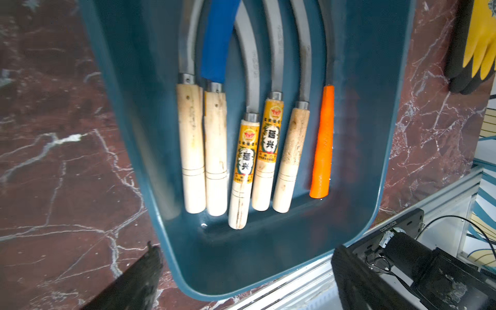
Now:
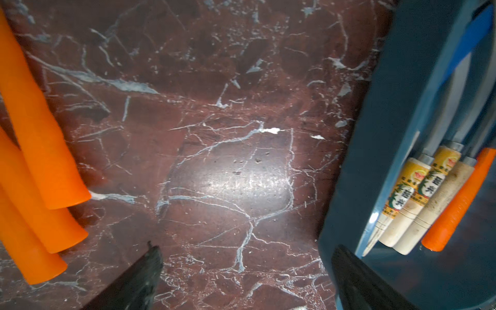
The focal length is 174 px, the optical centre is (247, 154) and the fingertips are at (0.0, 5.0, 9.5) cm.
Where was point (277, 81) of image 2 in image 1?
[43, 87]
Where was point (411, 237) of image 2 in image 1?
[282, 193]
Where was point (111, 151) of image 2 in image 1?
out of view
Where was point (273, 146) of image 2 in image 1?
[84, 154]
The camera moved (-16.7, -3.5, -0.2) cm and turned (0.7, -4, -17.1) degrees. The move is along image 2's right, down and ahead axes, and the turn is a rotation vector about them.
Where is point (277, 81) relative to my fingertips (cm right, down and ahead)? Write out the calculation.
Same point in image 1: (43, 87)
Lens distortion: small
Without the rotation = (43, 87) rotated by (-0.7, 4, 17.1) degrees = (96, 43)
Shift in x = 96 - 277 = -181 px
Pixels from centre = 96 - 247 = -151 px
Depth = (focal length * move right - pixels from centre * move ahead) / shift = (174 * (-16.7) - (-151) * (-0.2)) / (-181) = (-2905.8 - 30.2) / (-181) = -2936 / (-181) = 16.2 cm
Right of the camera ~ 2.8 cm
Down from the camera ~ -6.4 cm
Offset = (right, down, depth) - fingertips = (2.8, -6.4, 16.2) - (0.0, 5.0, 9.5) = (2.8, -11.4, 6.7) cm
Would closing now pinch that exact spot? no
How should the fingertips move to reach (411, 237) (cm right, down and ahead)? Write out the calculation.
Same point in image 1: (282, 193)
Lens distortion: small
Without the rotation = (282, 193) rotated by (-0.7, 4, 17.1) degrees = (281, 206)
Shift in x = 281 - 411 = -130 px
Pixels from centre = 281 - 247 = 34 px
Depth = (focal length * move right - pixels from centre * move ahead) / shift = (174 * (-16.7) - 34 * (-0.2)) / (-130) = (-2905.8 - (-6.8)) / (-130) = -2899 / (-130) = 22.3 cm
Right of the camera ~ 21.1 cm
Down from the camera ~ 9.9 cm
Offset = (right, down, depth) - fingertips = (21.1, 9.9, 22.3) - (0.0, 5.0, 9.5) = (21.1, 4.9, 12.8) cm
Would closing now pinch that exact spot? no
